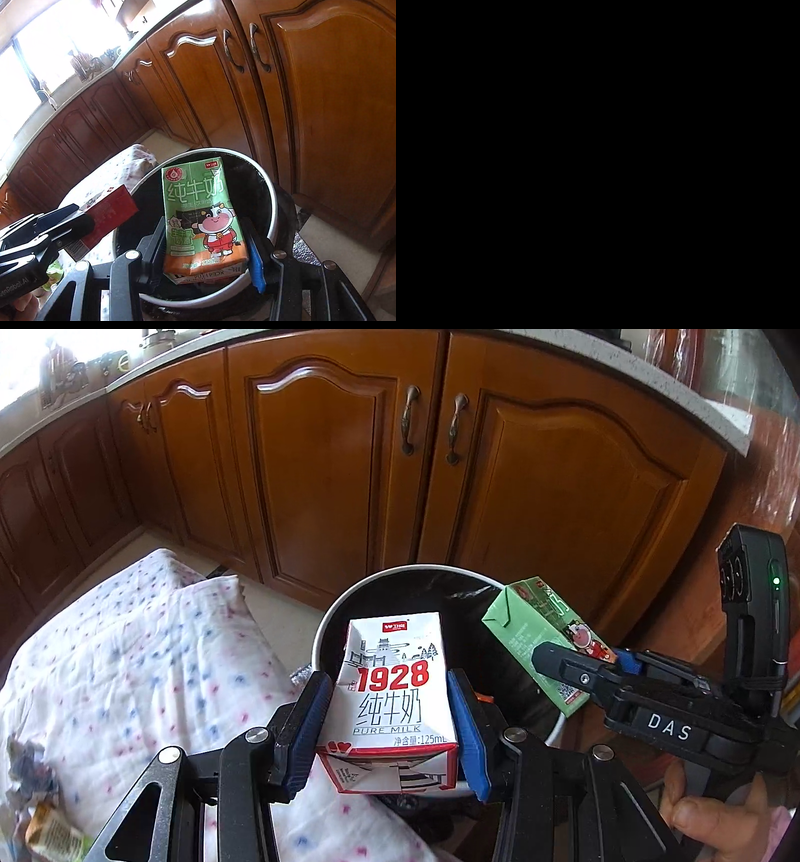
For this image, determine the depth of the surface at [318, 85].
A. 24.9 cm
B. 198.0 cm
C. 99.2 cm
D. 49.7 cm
A. 24.9 cm
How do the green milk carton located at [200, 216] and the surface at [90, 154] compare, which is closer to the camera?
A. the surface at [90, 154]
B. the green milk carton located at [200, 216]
B. the green milk carton located at [200, 216]
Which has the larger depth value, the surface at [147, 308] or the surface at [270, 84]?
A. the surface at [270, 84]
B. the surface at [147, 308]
A. the surface at [270, 84]
